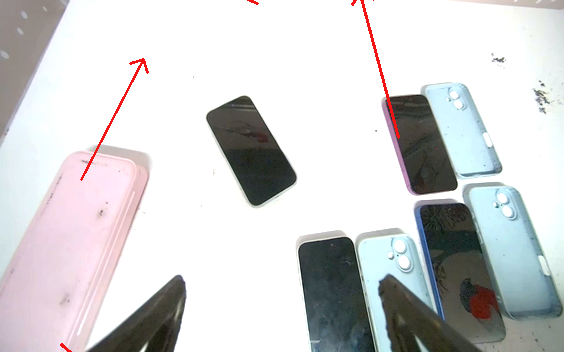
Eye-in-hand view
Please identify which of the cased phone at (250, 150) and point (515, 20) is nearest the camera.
The cased phone at (250, 150)

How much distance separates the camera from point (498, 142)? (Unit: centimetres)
~30.9 cm

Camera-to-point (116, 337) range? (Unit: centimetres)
~6.1 cm

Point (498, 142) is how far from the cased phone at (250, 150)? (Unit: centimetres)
~38.5 cm

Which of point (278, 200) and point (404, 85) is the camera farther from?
Point (404, 85)

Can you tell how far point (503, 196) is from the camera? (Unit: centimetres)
~28.1 cm

